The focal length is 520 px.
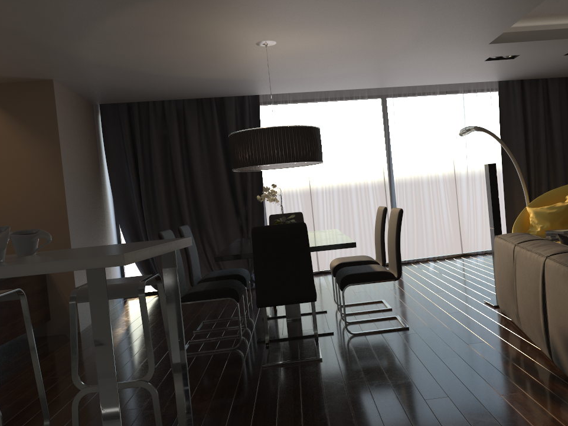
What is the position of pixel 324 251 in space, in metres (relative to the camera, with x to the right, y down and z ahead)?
(0.58, 0.55, 7.36)

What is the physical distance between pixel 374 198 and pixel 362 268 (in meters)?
3.24

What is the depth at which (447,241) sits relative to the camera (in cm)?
755

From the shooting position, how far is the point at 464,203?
7.55 meters

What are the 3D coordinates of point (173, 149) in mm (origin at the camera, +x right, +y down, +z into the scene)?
(-1410, -823, 6919)

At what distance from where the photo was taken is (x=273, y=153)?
4.21 meters

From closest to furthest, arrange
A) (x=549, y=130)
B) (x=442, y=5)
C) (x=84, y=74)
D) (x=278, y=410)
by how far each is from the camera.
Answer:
(x=278, y=410), (x=442, y=5), (x=84, y=74), (x=549, y=130)

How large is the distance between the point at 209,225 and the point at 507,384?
16.0ft

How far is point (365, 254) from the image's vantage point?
24.5 ft

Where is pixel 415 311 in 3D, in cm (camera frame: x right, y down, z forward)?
(119, 89, 462)

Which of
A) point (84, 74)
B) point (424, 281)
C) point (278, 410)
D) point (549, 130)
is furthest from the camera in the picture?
point (549, 130)

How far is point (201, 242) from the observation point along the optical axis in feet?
23.3

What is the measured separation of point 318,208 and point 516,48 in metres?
3.35

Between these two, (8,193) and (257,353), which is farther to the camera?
(8,193)

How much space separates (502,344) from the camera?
3.43 meters

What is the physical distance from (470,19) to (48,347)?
471 cm

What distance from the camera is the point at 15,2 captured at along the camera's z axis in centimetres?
340

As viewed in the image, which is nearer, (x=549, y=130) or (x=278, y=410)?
(x=278, y=410)

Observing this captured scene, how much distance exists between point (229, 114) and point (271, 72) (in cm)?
150

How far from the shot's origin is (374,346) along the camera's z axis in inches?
148

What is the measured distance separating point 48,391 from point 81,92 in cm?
350

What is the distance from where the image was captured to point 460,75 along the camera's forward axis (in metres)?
6.50
